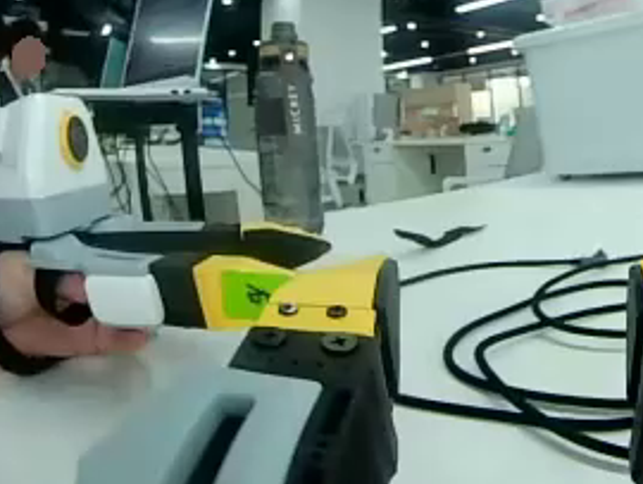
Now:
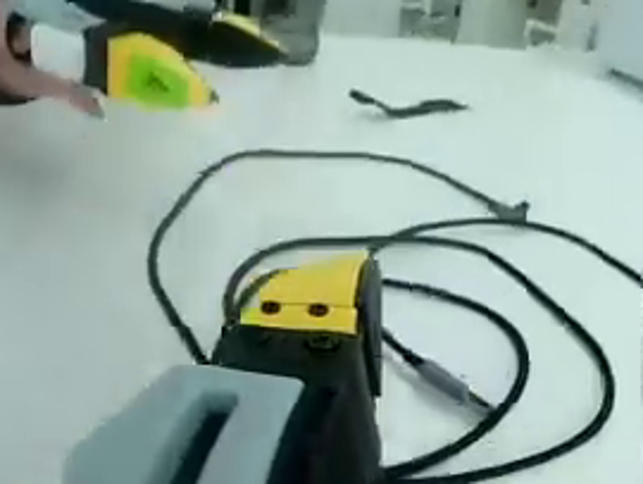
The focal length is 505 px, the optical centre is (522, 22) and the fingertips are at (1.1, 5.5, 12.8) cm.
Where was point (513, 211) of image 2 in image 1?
[594, 257]
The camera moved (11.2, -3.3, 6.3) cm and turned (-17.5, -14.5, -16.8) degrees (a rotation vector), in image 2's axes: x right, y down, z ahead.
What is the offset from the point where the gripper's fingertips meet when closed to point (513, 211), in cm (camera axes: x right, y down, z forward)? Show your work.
Match in image 1: (594, 257)
Lens distortion: large, but it mostly cancels out here
Without the rotation = (594, 257) rotated by (17.5, 14.5, 16.8) degrees = (669, 125)
Parallax in x = 669 - 513 = 156 px
Pixels from centre = 669 - 522 = 147 px
Depth = (focal length * move right - pixels from centre * move ahead) / parallax = (505 * 11.2 - 147 * 6.3) / 156 = (5656 - 926.1) / 156 = 4729.9 / 156 = 30.3 cm
Right of the camera ≈ -0.6 cm
Down from the camera ≈ 11.9 cm
Offset = (right, down, depth) - fingertips = (-0.6, 11.9, 30.3) - (1.1, 5.5, 12.8) = (-1.7, 6.4, 17.5) cm
Between the fingers? no
